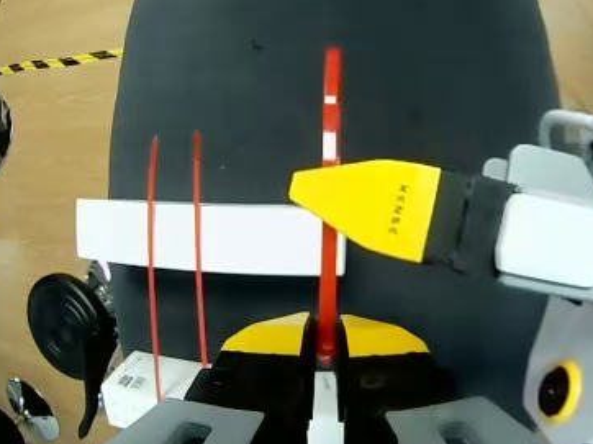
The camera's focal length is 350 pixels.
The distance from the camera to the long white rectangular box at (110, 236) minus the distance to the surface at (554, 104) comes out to -112 millimeters.
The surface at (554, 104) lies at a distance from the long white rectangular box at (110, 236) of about 647 millimeters.
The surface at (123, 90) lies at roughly 410 millimeters from the camera.
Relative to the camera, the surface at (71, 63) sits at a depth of 1136 millimeters.
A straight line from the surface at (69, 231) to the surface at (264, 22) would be 1207 millimeters long.
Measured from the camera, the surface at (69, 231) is 1183 millimeters away.
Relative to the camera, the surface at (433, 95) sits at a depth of 422 millimeters.
